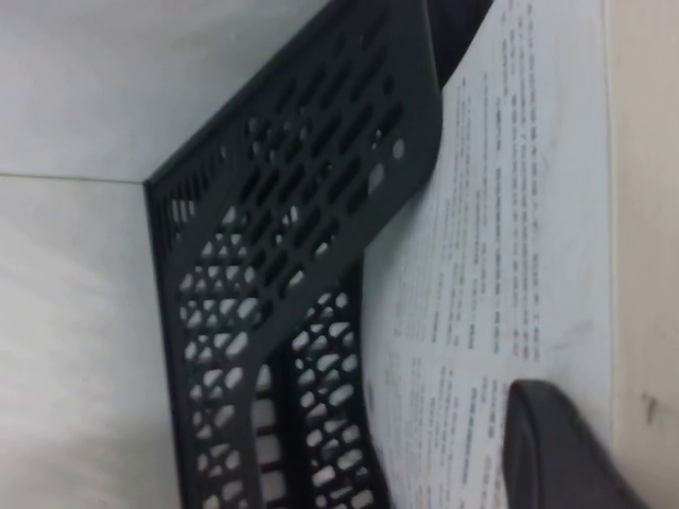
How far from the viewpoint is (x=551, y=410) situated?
96 millimetres

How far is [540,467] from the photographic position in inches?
3.24

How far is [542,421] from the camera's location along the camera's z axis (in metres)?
0.093

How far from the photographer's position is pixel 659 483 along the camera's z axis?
9.7cm

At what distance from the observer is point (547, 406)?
98mm

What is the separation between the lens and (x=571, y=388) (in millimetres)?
105

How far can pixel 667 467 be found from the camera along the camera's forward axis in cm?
9.6

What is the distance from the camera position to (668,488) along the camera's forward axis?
9.6cm
